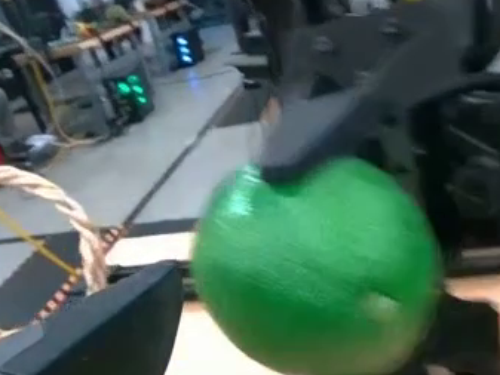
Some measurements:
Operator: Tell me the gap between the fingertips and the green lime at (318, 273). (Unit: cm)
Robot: 1.0 cm
